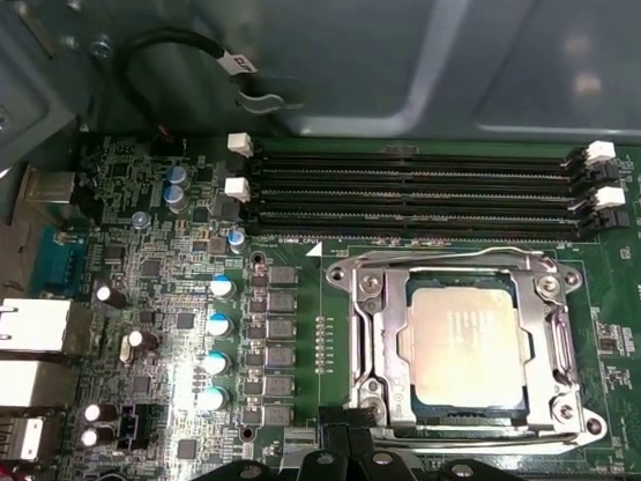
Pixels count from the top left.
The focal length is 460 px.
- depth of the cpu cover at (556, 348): 16.9 cm
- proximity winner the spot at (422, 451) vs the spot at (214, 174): the spot at (422, 451)
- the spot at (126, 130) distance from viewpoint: 19.8 cm
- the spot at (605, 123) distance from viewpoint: 19.5 cm
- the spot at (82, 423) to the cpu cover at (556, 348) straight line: 17.6 cm
